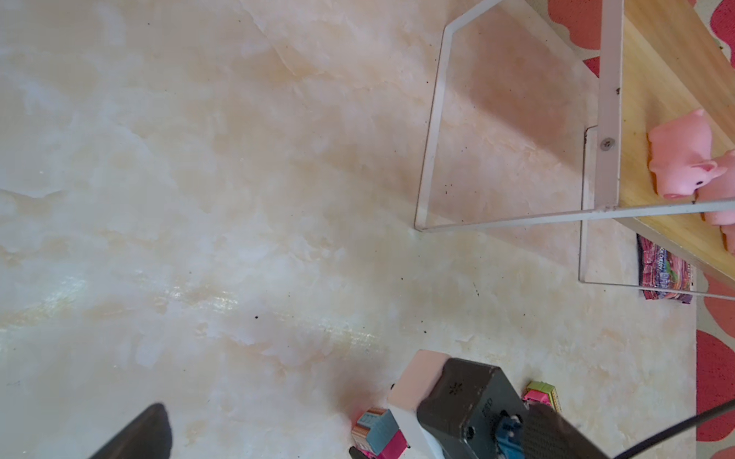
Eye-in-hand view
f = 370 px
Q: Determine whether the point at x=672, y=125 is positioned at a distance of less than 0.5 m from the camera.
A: Yes
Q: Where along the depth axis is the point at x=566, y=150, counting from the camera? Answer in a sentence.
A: From the lens, the point at x=566, y=150 is about 0.500 m away.
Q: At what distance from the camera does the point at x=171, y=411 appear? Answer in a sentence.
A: The point at x=171, y=411 is at a depth of 0.223 m.
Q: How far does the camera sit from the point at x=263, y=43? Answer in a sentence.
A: Seen from the camera, the point at x=263, y=43 lies at a depth of 0.266 m.
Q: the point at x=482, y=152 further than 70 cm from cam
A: No
